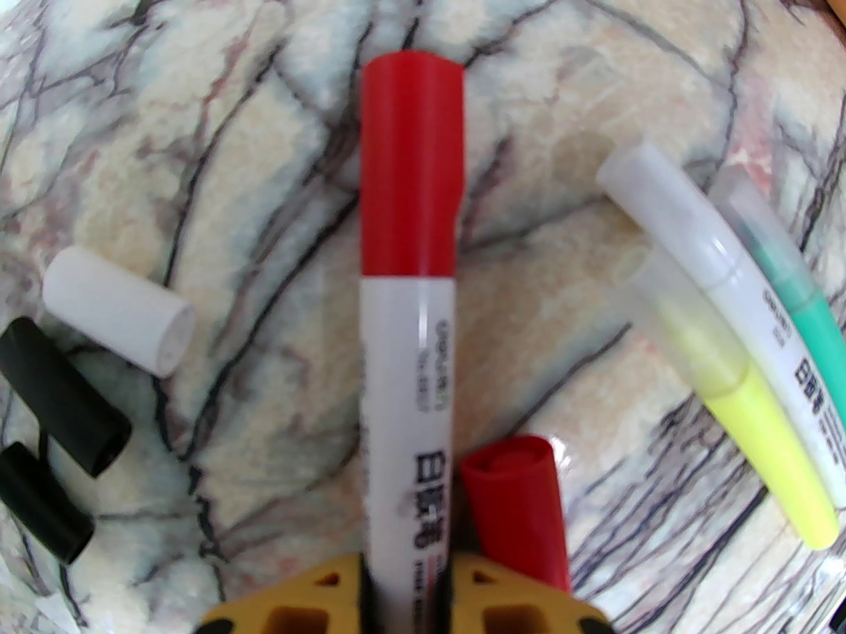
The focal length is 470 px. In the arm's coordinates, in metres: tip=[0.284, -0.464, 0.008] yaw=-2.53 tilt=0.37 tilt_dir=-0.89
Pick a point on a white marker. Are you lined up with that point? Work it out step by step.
White marker: pixel (638, 177)
Going straight down, the gripper lands at: (381, 556)
Error right in the image ≈ 0.045 m
Error up in the image ≈ 0.077 m
Image right, in the arm's axes = (cos(yaw), sin(yaw)) = (cos(-2.53), sin(-2.53)) = (-0.819, -0.574)
Image up, in the arm's axes = (-sin(yaw), cos(yaw)) = (0.574, -0.819)
Move = error right × image right + error up × image up = 0.045 × (-0.819, -0.574) + 0.077 × (0.574, -0.819) = (0.007, -0.089) m
New position = tip + move = (0.284, -0.464) + (0.007, -0.089) = (0.291, -0.553) m
Length of the move = √(0.007² + (-0.089)²) = 0.089 m
Lined up (within 0.02 m)? 0.089 ≥ 0.02, so no
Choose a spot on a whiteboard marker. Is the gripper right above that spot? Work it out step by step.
Whiteboard marker: pixel (413, 92)
Going straight down, the gripper lands at: (381, 556)
Error right in the image ≈ 0.005 m
Error up in the image ≈ 0.087 m
Image right, in the arm's axes = (cos(yaw), sin(yaw)) = (cos(-2.53), sin(-2.53)) = (-0.819, -0.574)
Image up, in the arm's axes = (-sin(yaw), cos(yaw)) = (0.574, -0.819)
Move = error right × image right + error up × image up = 0.005 × (-0.819, -0.574) + 0.087 × (0.574, -0.819) = (0.046, -0.074) m
New position = tip + move = (0.284, -0.464) + (0.046, -0.074) = (0.330, -0.538) m
Length of the move = √(0.046² + (-0.074)²) = 0.087 m
Lined up (within 0.02 m)? 0.087 ≥ 0.02, so no
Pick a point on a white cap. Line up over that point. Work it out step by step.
White cap: pixel (143, 323)
Going straight down, the gripper lands at: (381, 556)
Error right in the image ≈ -0.042 m
Error up in the image ≈ 0.050 m
Image right, in the arm's axes = (cos(yaw), sin(yaw)) = (cos(-2.53), sin(-2.53)) = (-0.819, -0.574)
Image up, in the arm's axes = (-sin(yaw), cos(yaw)) = (0.574, -0.819)
Move = error right × image right + error up × image up = -0.042 × (-0.819, -0.574) + 0.050 × (0.574, -0.819) = (0.063, -0.017) m
New position = tip + move = (0.284, -0.464) + (0.063, -0.017) = (0.347, -0.481) m
Length of the move = √(0.063² + (-0.017)²) = 0.065 m
Lined up before the move (within 0.02 m)? 0.065 ≥ 0.02, so no
